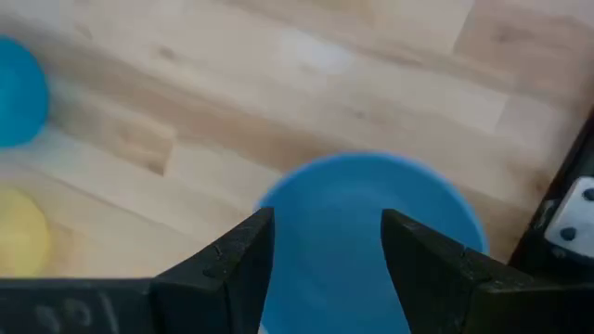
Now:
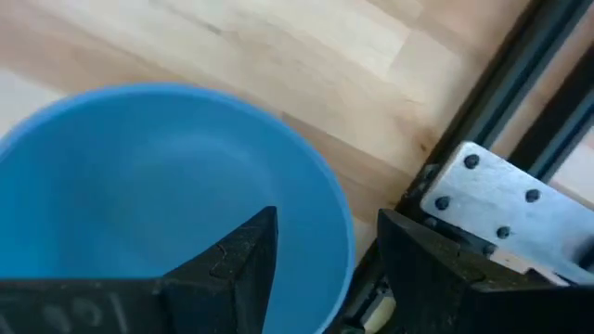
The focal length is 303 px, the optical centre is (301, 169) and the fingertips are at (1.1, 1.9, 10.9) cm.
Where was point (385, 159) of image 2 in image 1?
[505, 199]
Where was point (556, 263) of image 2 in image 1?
out of view
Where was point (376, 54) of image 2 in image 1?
[482, 116]
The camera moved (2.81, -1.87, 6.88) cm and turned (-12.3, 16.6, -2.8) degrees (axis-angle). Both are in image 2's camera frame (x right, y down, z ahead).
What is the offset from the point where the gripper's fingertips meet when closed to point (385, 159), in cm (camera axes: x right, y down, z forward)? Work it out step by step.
In image 1: (505, 199)
Lens distortion: small
With the camera's turn undone = (505, 199) rotated by (12.3, -16.6, 2.8) degrees = (395, 140)
Parallax in y = 140 - 159 = -19 px
Pixels from centre = 140 - 169 = -29 px
Depth = (focal length * move down - pixels from centre * move ahead) / parallax = (303 * (-1.87) - (-29) * 6.88) / (-19) = (-566.61 - (-199.52)) / (-19) = -367.09 / (-19) = 19.3 cm
Right of the camera = (x - centre x) * depth / focal length = (385 - 301) * 19.3 / 303 = 5.4 cm
Down from the camera = (y - centre y) * depth / focal length = (159 - 169) * 19.3 / 303 = -0.6 cm
Offset = (right, down, depth) - fingertips = (5.4, -0.6, 19.3) - (1.1, 1.9, 10.9) = (4.3, -2.5, 8.4) cm
Is that point where the fingertips would close? no
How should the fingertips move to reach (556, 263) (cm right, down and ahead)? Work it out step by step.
In image 1: out of view, so can't triangulate
Depth ~ 20.8 cm
Right of the camera ~ 17.7 cm
Down from the camera ~ 6.5 cm
Offset = (right, down, depth) - fingertips = (17.7, 6.5, 20.8) - (1.1, 1.9, 10.9) = (16.6, 4.6, 9.9) cm
Is that point where the fingertips would close? no
